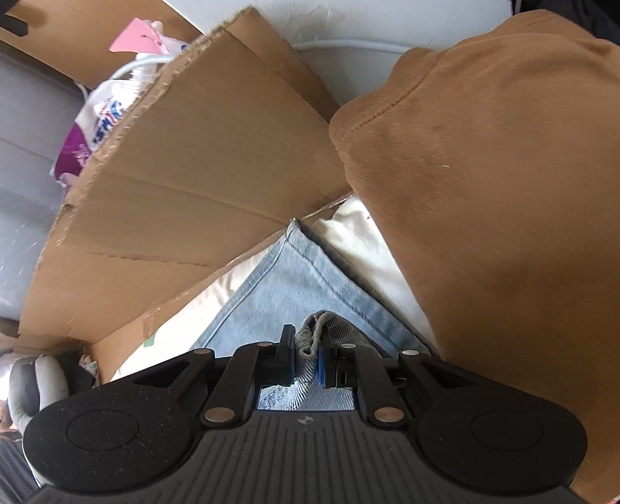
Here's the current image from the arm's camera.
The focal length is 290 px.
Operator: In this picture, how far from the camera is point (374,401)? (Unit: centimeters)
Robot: 6.3
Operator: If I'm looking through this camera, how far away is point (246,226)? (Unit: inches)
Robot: 11.0
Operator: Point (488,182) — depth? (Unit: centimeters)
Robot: 10.1
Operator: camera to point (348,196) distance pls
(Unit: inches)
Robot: 10.4
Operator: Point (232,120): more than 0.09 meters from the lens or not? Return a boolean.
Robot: true
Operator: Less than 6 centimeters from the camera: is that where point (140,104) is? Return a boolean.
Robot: false
